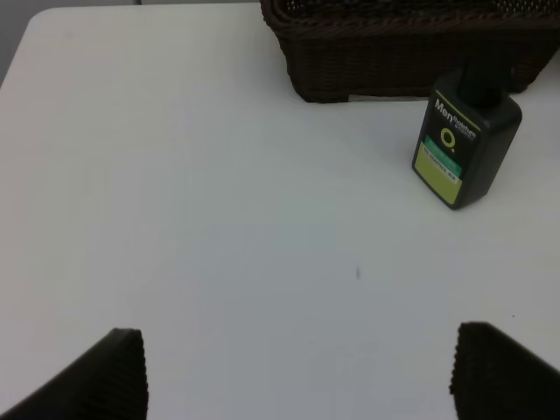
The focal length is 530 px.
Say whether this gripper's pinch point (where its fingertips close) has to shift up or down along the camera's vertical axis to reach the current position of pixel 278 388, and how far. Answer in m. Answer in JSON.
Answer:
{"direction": "down", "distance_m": 0.084}

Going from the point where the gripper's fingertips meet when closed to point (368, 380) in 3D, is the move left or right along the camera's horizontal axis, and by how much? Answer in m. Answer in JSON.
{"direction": "right", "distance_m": 0.052}

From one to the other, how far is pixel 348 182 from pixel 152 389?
0.750 feet

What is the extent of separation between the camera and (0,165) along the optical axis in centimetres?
46.9

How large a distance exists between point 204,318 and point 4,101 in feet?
1.046

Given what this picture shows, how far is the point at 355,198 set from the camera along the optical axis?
447 mm

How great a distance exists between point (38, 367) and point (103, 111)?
0.256m

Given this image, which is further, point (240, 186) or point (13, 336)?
point (240, 186)

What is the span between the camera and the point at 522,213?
435mm

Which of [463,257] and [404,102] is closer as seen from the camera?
[463,257]

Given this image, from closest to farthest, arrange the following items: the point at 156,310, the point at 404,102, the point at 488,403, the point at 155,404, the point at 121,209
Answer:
1. the point at 488,403
2. the point at 155,404
3. the point at 156,310
4. the point at 121,209
5. the point at 404,102

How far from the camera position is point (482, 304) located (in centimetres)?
38.3

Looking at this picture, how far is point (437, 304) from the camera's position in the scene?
1.259 ft

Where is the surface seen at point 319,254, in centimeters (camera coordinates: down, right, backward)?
(3.2, 2.7, -41.2)

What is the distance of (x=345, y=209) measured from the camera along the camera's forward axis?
44.0 cm

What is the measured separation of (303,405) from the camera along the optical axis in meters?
0.339

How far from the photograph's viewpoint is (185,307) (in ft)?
1.259

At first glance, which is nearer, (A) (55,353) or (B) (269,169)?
(A) (55,353)

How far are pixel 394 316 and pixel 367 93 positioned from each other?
230 mm

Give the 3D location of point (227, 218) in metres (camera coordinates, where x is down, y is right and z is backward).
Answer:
(0.004, -0.047, -0.434)

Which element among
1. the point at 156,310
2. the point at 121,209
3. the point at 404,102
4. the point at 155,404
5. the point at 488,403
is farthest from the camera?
the point at 404,102

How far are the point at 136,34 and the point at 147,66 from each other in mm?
60

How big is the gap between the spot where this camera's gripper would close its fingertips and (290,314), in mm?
259

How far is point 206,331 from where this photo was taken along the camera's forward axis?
1.220 feet

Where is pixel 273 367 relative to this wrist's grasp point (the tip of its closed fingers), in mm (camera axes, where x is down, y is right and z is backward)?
(73, -11, -232)

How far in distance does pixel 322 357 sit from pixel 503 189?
0.219 meters

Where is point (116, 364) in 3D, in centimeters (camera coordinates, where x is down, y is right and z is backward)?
(2.9, -3.2, -10.4)
